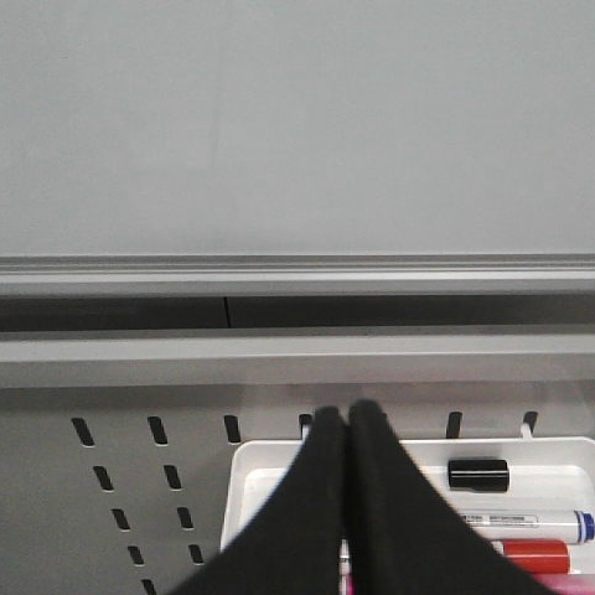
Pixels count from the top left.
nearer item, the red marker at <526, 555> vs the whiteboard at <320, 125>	The whiteboard
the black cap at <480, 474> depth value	33.3 centimeters
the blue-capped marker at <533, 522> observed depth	31.9 centimeters
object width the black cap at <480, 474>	1.7 centimeters
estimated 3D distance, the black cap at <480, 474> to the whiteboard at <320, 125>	20.9 centimeters
